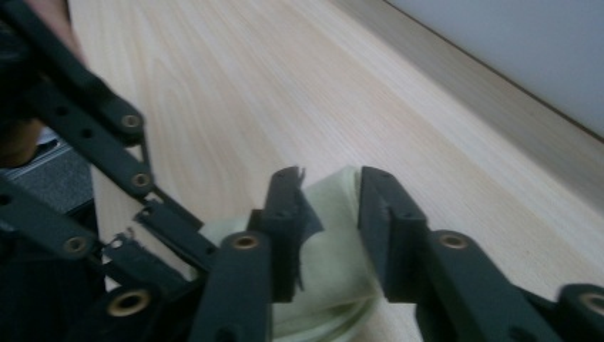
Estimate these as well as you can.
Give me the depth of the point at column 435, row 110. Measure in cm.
17.8 cm

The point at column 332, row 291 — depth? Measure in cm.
9.1 cm

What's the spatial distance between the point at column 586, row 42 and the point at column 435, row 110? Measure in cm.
6.7 cm

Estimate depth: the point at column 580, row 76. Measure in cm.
13.5 cm

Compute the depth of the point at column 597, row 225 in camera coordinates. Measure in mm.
130 mm

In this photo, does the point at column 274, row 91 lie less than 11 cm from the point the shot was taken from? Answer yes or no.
No

